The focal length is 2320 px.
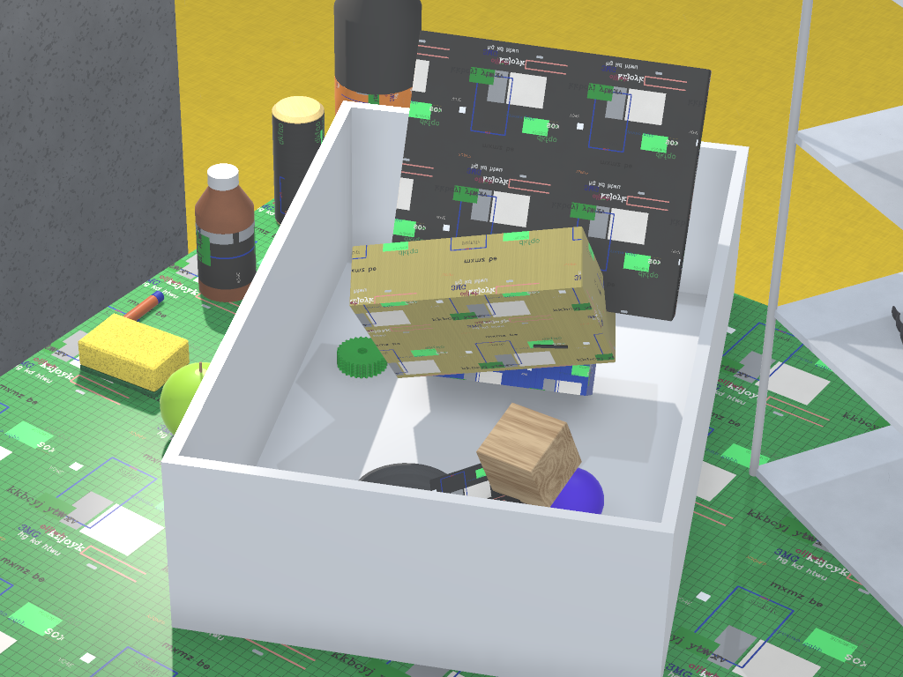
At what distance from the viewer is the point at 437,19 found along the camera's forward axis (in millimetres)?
4623

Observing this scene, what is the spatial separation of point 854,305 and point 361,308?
42.3cm

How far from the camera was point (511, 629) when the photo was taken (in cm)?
182.5

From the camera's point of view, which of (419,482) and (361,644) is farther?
(419,482)

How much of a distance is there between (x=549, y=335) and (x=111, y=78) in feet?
2.535

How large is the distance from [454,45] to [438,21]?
2.595 metres

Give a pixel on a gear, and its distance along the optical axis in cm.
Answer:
[360, 358], 218.7 cm

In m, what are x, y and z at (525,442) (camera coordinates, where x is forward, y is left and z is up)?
(1.887, -0.060, -0.085)

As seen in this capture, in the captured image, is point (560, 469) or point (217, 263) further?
point (217, 263)

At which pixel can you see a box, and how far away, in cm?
[556, 156], 204.6 cm

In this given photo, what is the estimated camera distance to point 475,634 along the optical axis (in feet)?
6.021

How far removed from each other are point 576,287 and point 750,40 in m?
2.729

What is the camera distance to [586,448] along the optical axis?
2.103m

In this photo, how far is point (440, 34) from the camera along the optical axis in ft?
6.726

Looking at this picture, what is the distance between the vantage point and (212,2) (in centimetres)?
467.0

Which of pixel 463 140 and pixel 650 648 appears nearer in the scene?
pixel 650 648

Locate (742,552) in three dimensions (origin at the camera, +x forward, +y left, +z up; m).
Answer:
(1.990, -0.249, -0.183)

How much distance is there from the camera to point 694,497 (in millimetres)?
2018

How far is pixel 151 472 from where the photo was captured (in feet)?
6.783
